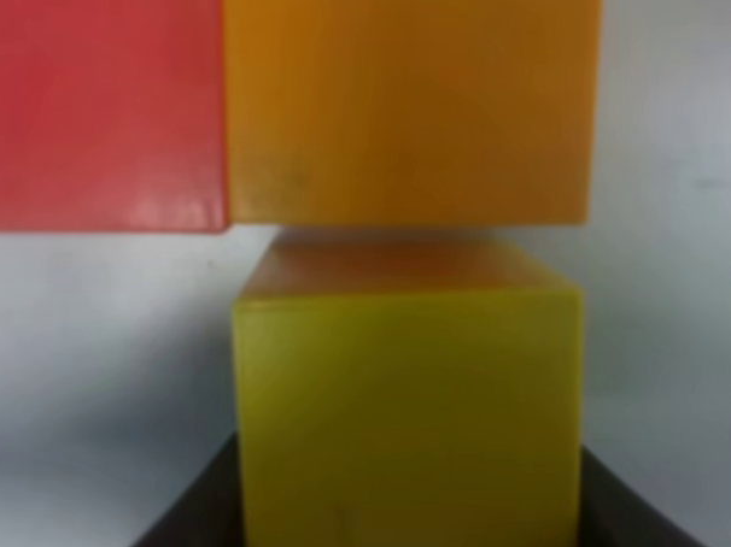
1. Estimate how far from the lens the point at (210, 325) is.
4.6 in
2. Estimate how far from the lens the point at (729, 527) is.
3.8 in
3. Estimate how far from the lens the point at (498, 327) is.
3.2 in
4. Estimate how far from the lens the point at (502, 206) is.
3.3 in
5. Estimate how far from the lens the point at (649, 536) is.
3.2 in
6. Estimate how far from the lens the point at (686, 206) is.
4.6 in
